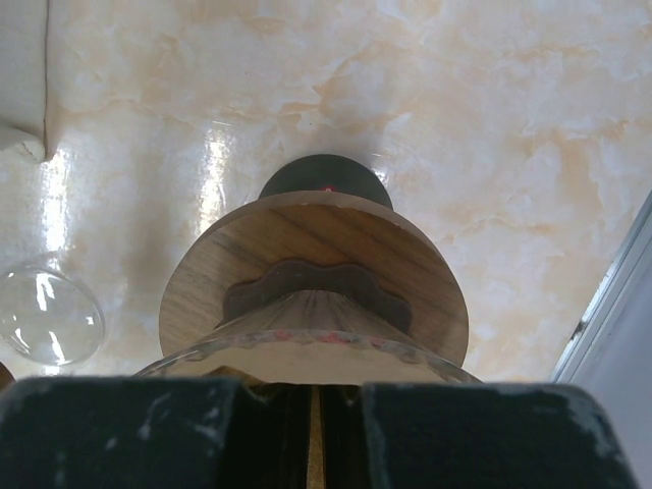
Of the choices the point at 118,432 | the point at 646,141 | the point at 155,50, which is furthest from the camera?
the point at 646,141

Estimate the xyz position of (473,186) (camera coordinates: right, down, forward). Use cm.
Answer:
(9.6, -4.0, 26.0)

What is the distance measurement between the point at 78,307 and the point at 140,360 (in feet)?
0.195

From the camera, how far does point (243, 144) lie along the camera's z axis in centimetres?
24.9

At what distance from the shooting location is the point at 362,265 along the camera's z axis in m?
0.138

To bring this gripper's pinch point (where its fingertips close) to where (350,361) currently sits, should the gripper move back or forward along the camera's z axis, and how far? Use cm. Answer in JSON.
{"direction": "back", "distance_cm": 6.3}

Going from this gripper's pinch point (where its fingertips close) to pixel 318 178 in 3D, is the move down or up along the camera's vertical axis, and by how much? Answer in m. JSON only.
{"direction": "up", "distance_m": 0.062}

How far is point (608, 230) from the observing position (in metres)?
0.271

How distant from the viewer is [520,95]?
240 mm

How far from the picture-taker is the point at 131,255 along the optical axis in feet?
0.902

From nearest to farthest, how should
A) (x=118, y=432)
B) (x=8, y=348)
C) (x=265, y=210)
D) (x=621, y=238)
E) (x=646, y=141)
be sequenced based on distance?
(x=118, y=432), (x=265, y=210), (x=646, y=141), (x=621, y=238), (x=8, y=348)

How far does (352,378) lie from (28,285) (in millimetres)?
301

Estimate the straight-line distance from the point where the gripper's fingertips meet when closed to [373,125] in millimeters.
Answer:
140

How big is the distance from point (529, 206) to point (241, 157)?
191 mm

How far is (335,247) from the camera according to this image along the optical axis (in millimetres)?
137

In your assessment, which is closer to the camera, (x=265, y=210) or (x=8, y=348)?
(x=265, y=210)

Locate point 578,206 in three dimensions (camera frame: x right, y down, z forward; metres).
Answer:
(0.169, -0.028, 0.264)

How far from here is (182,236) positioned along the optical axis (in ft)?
0.886

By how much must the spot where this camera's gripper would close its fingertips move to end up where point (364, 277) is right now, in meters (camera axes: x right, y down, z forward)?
(0.017, -0.010, -0.011)

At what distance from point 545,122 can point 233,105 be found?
19.2 centimetres

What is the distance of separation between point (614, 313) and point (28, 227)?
0.424 m

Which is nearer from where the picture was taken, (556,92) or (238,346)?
(238,346)

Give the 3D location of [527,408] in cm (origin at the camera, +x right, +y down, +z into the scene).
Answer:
(1.7, 1.3, 3.3)

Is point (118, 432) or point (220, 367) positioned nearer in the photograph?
point (118, 432)

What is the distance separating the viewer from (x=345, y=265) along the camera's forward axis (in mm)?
138

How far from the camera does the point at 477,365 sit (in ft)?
1.015

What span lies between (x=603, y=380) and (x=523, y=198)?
6.66 inches
